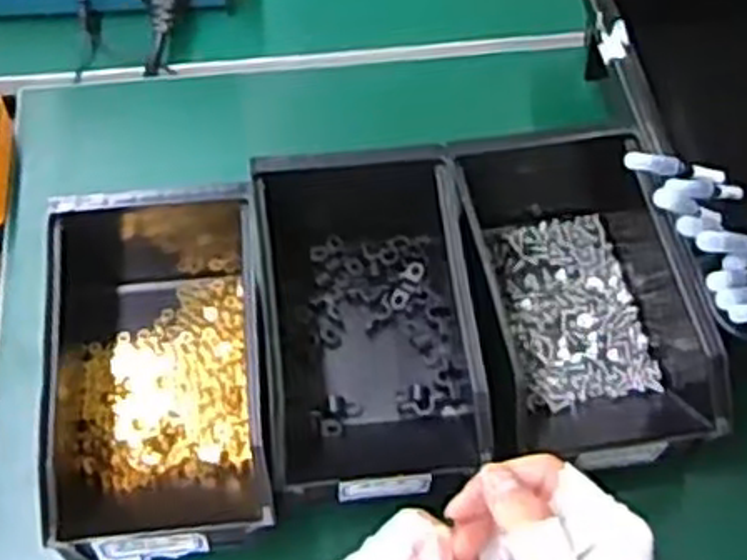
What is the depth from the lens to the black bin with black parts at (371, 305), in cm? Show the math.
Opposite edges: (371, 152), (398, 501)
Actual size across the line of sight ≈ 18.2 cm
Apparent size = √((398 − 371)² + (501 − 152)²) = 350 px
Focal length ≈ 1010 px
Depth = focal length × actual size ÷ apparent size = 1010 × 18.2 ÷ 350 = 52.5 cm
